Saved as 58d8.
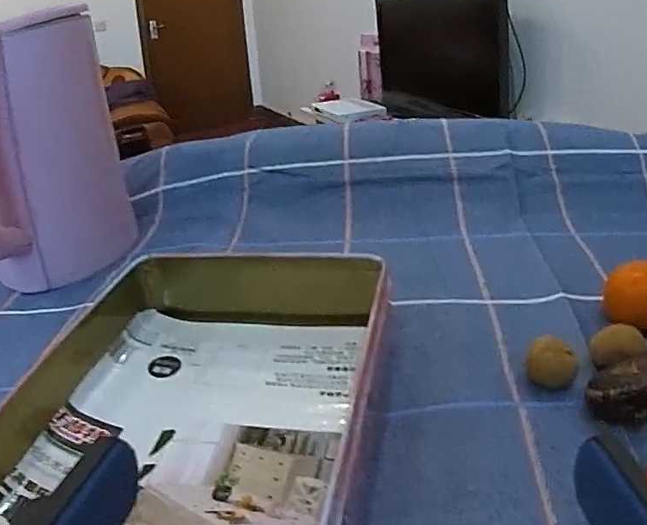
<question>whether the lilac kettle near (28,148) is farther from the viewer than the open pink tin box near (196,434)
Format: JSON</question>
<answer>{"answer": true}</answer>
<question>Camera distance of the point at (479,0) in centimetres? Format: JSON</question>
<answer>{"answer_cm": 151.1}</answer>
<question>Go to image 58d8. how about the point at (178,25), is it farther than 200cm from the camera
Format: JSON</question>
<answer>{"answer": true}</answer>
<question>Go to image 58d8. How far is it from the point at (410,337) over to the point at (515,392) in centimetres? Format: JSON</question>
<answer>{"answer_cm": 7.0}</answer>
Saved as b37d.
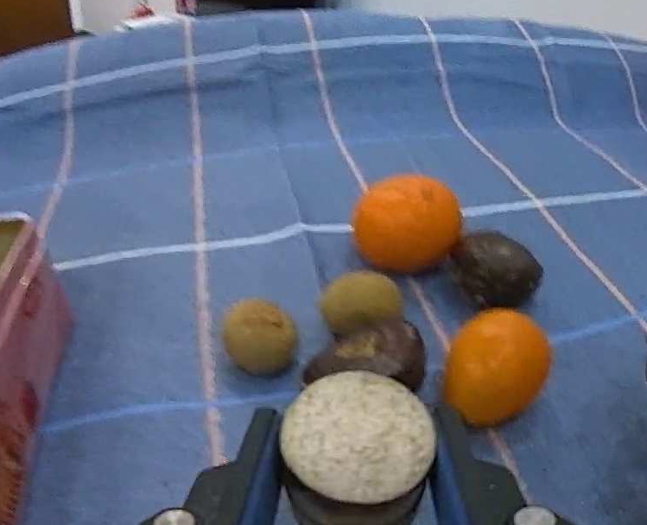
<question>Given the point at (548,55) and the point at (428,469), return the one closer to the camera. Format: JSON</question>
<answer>{"answer": "point at (428,469)"}</answer>
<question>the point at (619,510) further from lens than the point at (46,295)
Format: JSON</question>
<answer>{"answer": false}</answer>
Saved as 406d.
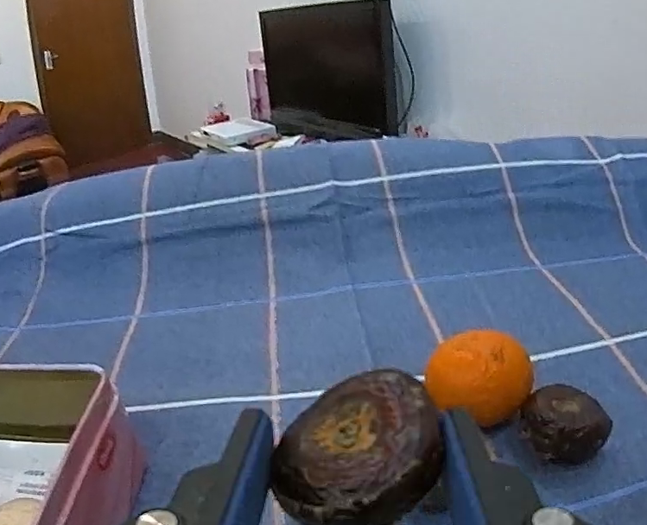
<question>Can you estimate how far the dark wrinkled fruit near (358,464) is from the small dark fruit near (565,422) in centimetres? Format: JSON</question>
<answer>{"answer_cm": 11.9}</answer>
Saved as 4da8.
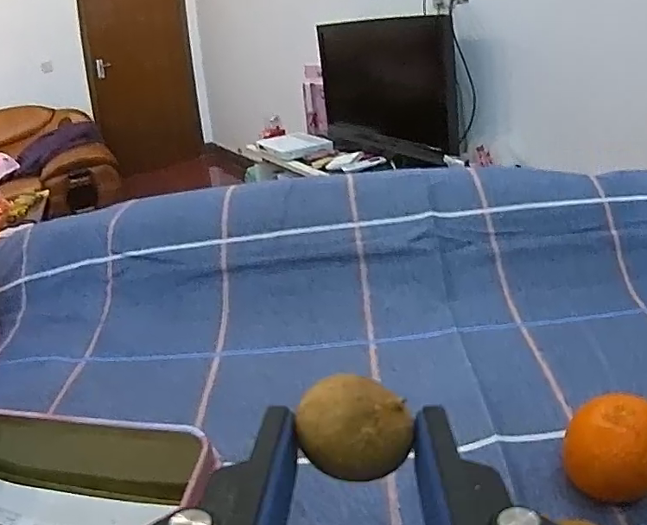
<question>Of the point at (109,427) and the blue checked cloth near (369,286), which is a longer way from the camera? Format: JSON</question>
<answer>{"answer": "blue checked cloth near (369,286)"}</answer>
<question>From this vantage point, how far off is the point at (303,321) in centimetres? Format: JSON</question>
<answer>{"answer_cm": 32.0}</answer>
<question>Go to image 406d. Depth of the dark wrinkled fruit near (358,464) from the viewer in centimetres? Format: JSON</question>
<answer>{"answer_cm": 10.4}</answer>
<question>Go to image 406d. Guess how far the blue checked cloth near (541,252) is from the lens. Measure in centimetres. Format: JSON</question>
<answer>{"answer_cm": 35.1}</answer>
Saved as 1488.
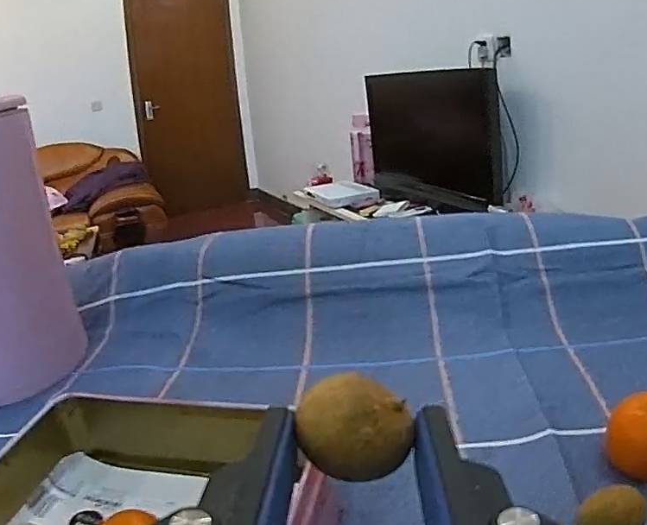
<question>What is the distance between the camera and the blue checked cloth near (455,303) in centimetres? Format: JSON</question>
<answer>{"answer_cm": 37.4}</answer>
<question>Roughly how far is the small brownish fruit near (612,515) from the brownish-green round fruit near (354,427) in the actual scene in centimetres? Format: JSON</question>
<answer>{"answer_cm": 13.9}</answer>
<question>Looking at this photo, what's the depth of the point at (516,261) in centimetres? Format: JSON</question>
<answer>{"answer_cm": 38.2}</answer>
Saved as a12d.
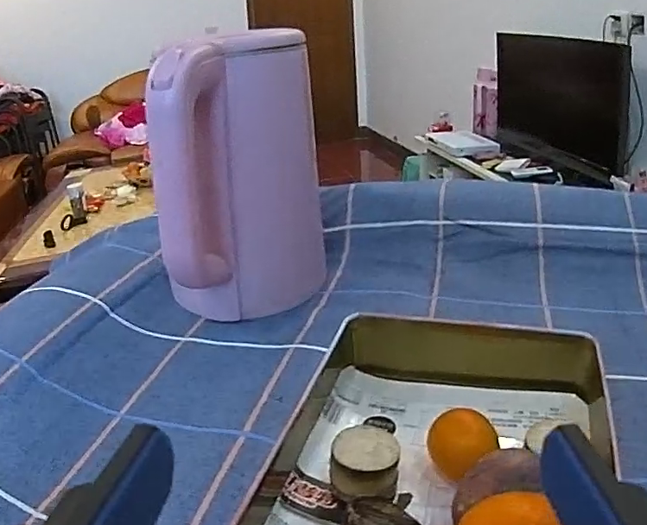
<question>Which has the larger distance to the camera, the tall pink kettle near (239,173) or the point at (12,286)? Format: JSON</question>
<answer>{"answer": "point at (12,286)"}</answer>
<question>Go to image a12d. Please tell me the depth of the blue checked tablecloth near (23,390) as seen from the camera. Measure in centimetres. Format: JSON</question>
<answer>{"answer_cm": 30.4}</answer>
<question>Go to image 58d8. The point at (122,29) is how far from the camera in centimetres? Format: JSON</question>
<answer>{"answer_cm": 369.0}</answer>
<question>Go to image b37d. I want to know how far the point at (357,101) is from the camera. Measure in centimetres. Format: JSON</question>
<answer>{"answer_cm": 35.5}</answer>
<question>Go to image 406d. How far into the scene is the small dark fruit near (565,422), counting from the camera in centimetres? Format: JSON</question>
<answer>{"answer_cm": 18.3}</answer>
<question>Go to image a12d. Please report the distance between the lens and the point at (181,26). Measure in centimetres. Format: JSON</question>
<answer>{"answer_cm": 379.8}</answer>
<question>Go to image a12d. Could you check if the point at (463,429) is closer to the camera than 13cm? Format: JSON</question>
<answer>{"answer": false}</answer>
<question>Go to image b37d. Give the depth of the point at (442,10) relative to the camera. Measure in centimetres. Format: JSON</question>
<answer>{"answer_cm": 131.9}</answer>
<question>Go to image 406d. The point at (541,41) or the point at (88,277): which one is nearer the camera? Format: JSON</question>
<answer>{"answer": "point at (88,277)"}</answer>
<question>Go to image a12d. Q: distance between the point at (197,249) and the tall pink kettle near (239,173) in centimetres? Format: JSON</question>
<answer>{"answer_cm": 6.9}</answer>
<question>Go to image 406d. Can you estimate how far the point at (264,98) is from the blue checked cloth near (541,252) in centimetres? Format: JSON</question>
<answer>{"answer_cm": 211.4}</answer>
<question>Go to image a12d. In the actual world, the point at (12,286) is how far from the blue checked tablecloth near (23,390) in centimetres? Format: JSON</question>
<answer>{"answer_cm": 127.2}</answer>
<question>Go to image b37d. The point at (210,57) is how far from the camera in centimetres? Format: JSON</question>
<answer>{"answer_cm": 34.8}</answer>
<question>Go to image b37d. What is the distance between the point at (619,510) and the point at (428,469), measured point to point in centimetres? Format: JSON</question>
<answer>{"answer_cm": 8.6}</answer>
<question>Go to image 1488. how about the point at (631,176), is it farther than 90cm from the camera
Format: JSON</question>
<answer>{"answer": true}</answer>
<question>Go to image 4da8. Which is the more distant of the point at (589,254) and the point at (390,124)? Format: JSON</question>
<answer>{"answer": "point at (390,124)"}</answer>
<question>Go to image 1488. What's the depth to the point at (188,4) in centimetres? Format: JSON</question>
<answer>{"answer_cm": 391.0}</answer>
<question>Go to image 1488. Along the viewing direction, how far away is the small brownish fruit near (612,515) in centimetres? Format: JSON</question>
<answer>{"answer_cm": 16.9}</answer>
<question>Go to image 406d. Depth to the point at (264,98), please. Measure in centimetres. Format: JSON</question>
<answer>{"answer_cm": 228.9}</answer>
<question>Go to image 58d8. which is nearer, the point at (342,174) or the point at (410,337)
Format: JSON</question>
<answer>{"answer": "point at (410,337)"}</answer>
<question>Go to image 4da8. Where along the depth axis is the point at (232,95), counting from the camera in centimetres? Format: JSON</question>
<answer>{"answer_cm": 363.8}</answer>
